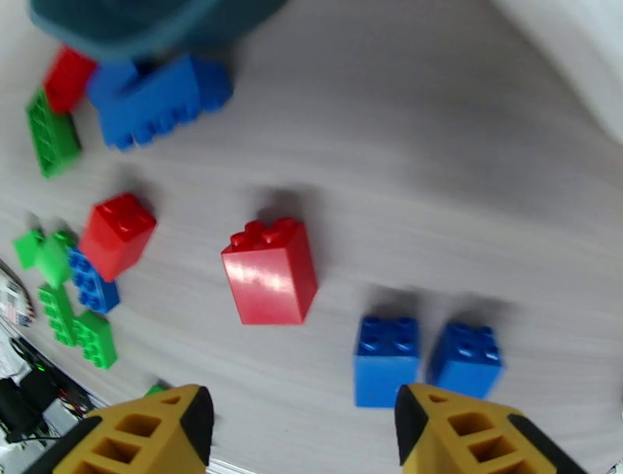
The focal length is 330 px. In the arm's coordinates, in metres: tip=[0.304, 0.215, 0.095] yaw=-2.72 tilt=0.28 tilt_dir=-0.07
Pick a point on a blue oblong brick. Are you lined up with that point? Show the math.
Blue oblong brick: at (156, 97)
Spot straight below the gripper: (352, 284)
Offset right in the image ≈ -0.081 m
Offset up in the image ≈ 0.094 m
Image right, in the arm's axes = (cos(yaw), sin(yaw)) = (cos(-2.72), sin(-2.72)) = (-0.912, -0.409)
Image up, in the arm's axes = (-sin(yaw), cos(yaw)) = (0.409, -0.912)
Move = offset right * image right + offset up * image up = -0.081 * (-0.912, -0.409) + 0.094 * (0.409, -0.912) = (0.112, -0.053) m
Goal = tip + move = (0.304, 0.215) + (0.112, -0.053) = (0.416, 0.162) m
Distance to move = sqrt(0.112^2 + (-0.053)^2) = 0.124 m
Lined up (within 0.02 m)? 0.124 >= 0.02, so no
